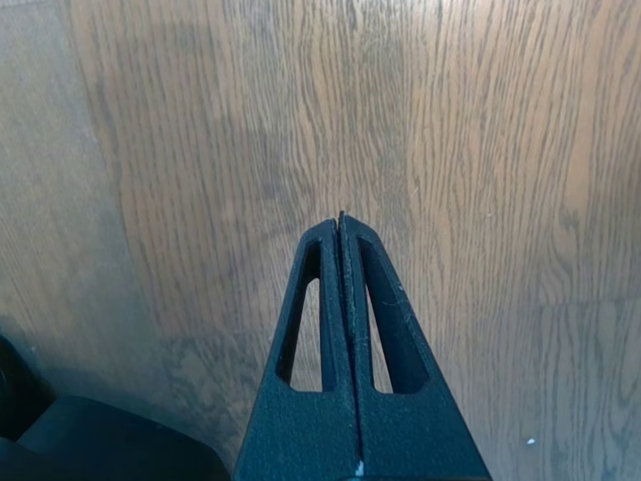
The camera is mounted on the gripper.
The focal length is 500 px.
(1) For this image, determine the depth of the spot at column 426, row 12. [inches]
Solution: 14.7 in
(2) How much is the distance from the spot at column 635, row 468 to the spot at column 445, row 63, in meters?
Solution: 0.529 m
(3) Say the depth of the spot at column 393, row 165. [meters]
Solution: 0.421 m
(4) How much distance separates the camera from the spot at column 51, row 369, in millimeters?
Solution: 496 mm
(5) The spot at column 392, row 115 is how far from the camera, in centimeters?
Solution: 40.3 cm
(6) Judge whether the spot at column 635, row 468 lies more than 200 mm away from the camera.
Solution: Yes
